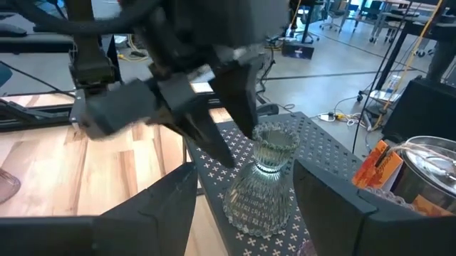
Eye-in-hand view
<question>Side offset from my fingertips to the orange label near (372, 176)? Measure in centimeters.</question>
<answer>Right by 11.6 cm.</answer>
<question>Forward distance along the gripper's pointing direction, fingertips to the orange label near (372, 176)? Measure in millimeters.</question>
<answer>~75 mm.</answer>
